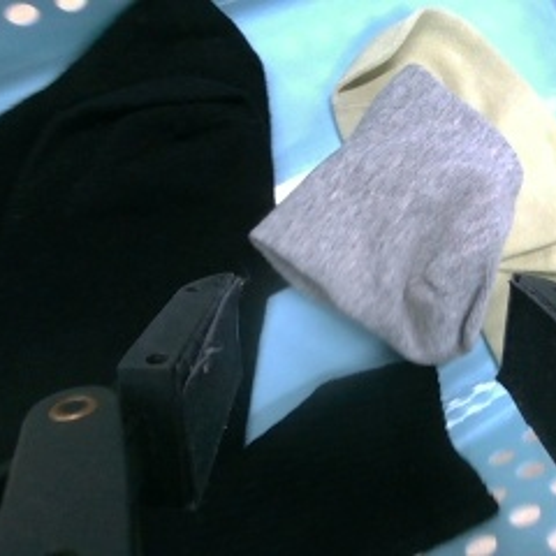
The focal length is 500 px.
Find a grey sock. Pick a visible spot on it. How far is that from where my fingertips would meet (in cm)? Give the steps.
Where the fingertips would meet: at (367, 311), depth ≈ 11.4 cm
Grey sock: at (383, 237), depth ≈ 16.2 cm
Ahead = object depth - fingertip depth = 16.2 - 11.4 = 4.8 cm
Right of the fingertips ≈ 0.9 cm
Down from the fingertips ≈ -2.1 cm
Distance = √(ahead² + right² + down²) = √(4.8² + 0.9² + (-2.1)²) = 5.3 cm
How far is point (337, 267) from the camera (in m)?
0.161
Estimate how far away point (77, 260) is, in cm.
15.2
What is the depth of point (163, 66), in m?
0.165
